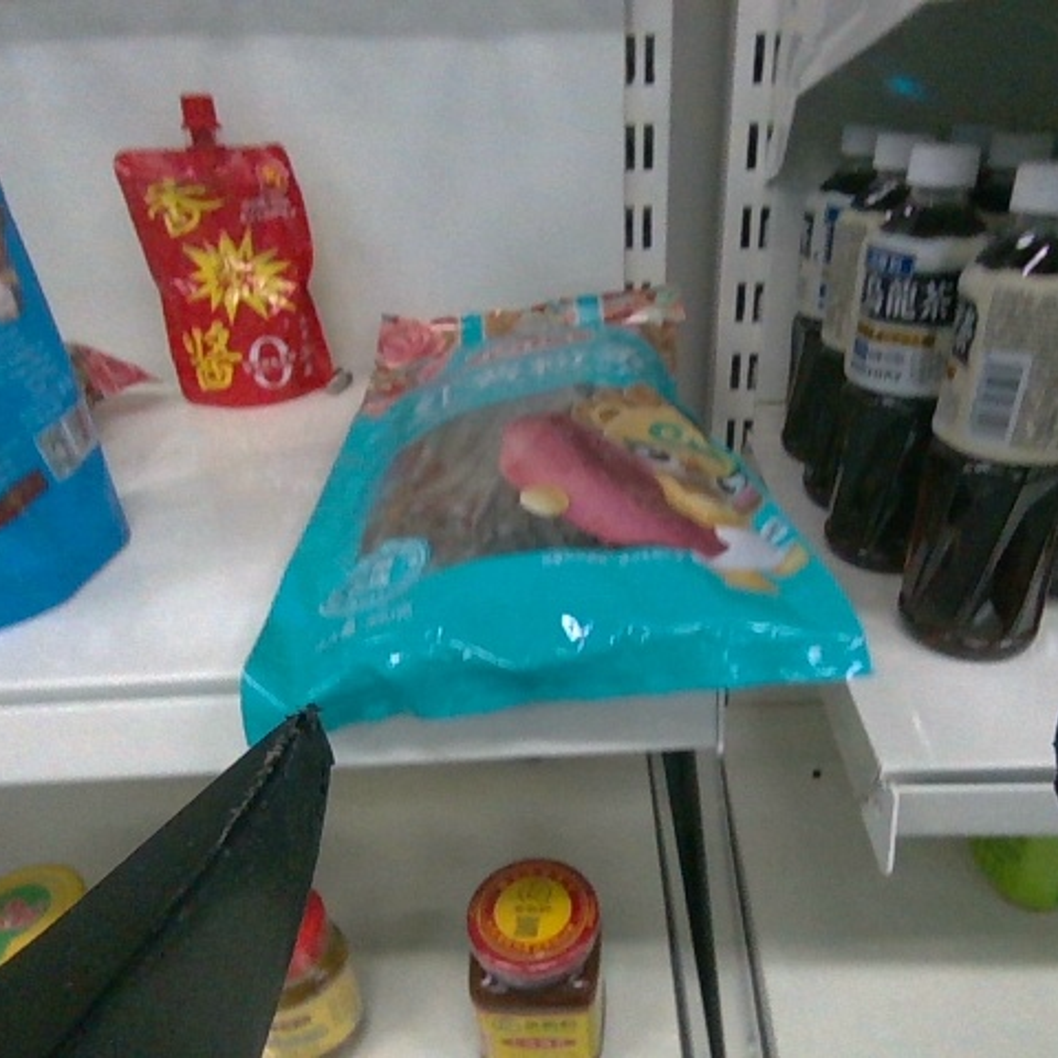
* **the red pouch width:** 9cm
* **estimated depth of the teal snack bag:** 32cm
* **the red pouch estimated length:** 17cm
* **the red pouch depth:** 52cm
